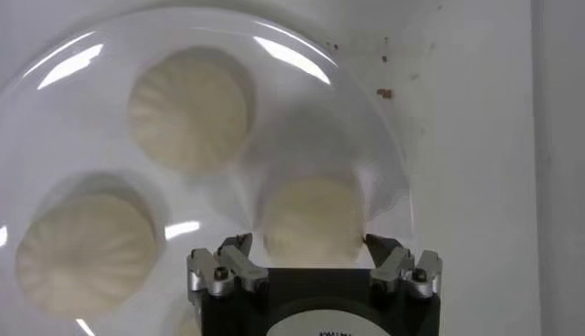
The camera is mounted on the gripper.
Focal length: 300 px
* **the plate at (302, 100) camera distance:** 235 millimeters.
* **more distant: the surface at (280, 33) or the surface at (217, 283):** The surface at (280, 33).
* **the surface at (544, 96) camera range:** 280 millimeters.
* **farther from camera (the surface at (94, 41) vs the surface at (254, 285)):** The surface at (94, 41).
* **nearer the camera, the surface at (66, 181) or the surface at (450, 296):** The surface at (66, 181).
